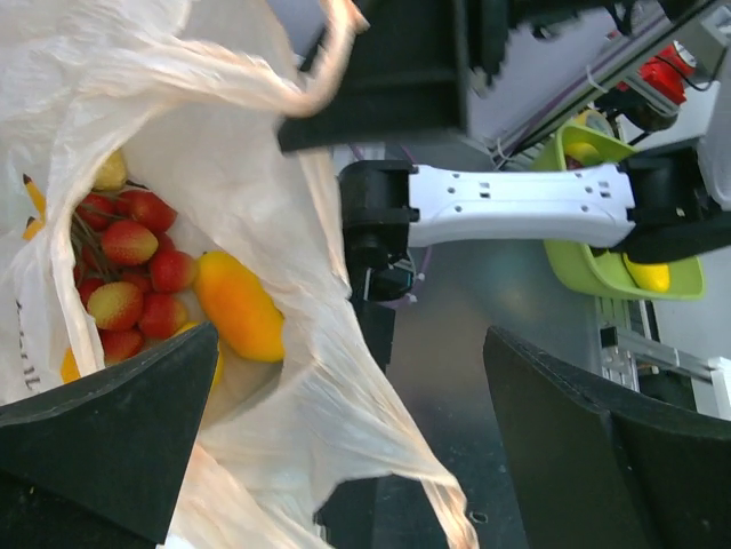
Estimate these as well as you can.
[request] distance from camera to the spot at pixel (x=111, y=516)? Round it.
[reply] 4 inches
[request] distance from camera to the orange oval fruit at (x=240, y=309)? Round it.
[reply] 15 inches
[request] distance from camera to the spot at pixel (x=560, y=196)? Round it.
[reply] 15 inches
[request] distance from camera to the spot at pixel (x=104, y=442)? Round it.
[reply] 3 inches
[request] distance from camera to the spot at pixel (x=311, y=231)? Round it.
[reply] 10 inches
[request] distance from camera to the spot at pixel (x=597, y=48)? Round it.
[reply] 22 inches
